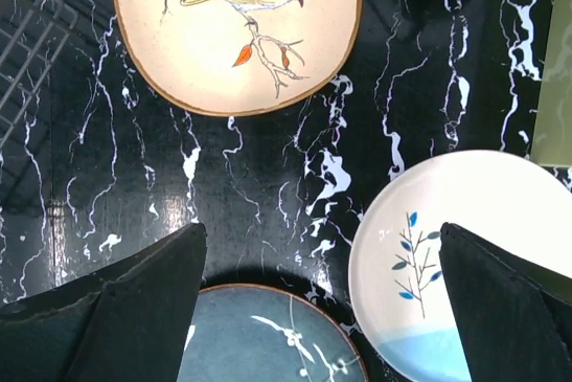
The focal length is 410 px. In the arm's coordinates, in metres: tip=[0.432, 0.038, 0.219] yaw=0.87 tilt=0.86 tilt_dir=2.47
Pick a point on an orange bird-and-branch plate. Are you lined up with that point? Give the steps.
Orange bird-and-branch plate: pixel (238, 15)
Going straight down, the gripper lands at: (331, 198)
Error right in the image ≈ -0.076 m
Error up in the image ≈ 0.153 m
Image right, in the arm's axes = (cos(yaw), sin(yaw)) = (cos(0.87), sin(0.87)) = (0.645, 0.764)
Image up, in the arm's axes = (-sin(yaw), cos(yaw)) = (-0.764, 0.645)
Move = error right · image right + error up · image up = -0.076 · (0.645, 0.764) + 0.153 · (-0.764, 0.645) = (-0.166, 0.041) m
New position = tip + move = (0.432, 0.038) + (-0.166, 0.041) = (0.266, 0.079) m
Length of the move = √((-0.166)² + 0.041²) = 0.171 m
Lined up (within 0.02 m)? 0.171 ≥ 0.02, so no
